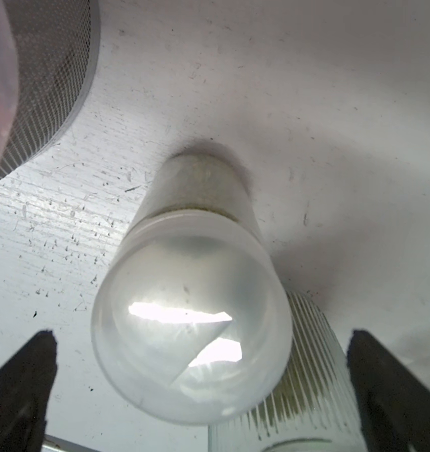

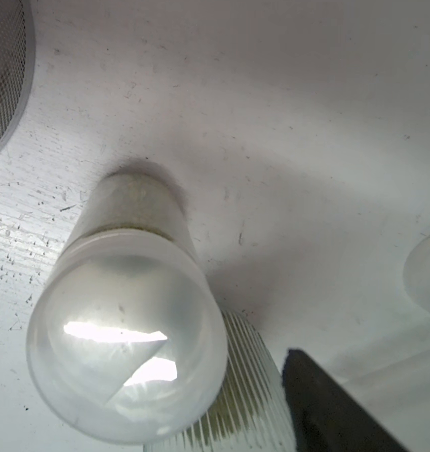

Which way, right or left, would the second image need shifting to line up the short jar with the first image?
right
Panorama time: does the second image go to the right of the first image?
yes
